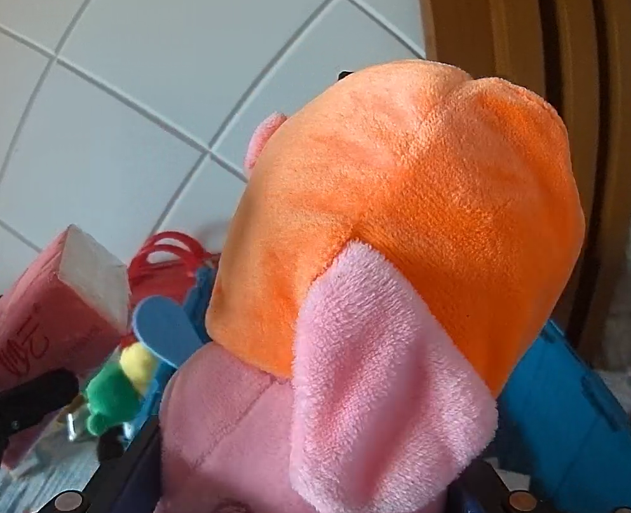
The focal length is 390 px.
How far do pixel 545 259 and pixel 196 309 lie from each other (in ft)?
1.379

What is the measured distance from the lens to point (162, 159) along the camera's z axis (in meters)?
0.737

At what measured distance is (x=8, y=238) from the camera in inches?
29.98

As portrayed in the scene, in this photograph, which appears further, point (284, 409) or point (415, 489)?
point (284, 409)

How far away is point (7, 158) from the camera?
688 millimetres

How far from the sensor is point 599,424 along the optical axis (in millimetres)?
236

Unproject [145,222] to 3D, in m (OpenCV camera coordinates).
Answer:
(-0.361, -0.082, 0.786)

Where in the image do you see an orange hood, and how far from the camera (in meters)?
[420, 178], 0.082 meters

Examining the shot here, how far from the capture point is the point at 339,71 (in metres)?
0.693

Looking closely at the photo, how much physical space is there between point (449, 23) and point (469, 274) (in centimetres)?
65.5

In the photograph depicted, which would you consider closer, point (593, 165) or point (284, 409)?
point (284, 409)

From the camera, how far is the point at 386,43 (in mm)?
674

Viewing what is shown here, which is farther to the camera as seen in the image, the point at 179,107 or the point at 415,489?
the point at 179,107

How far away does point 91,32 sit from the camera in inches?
24.06

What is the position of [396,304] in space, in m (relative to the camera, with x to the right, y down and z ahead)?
(0.015, 0.008, 0.070)

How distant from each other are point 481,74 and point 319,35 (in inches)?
11.87

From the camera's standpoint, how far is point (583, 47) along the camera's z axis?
0.522 m

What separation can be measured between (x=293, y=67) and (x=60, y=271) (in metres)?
0.670
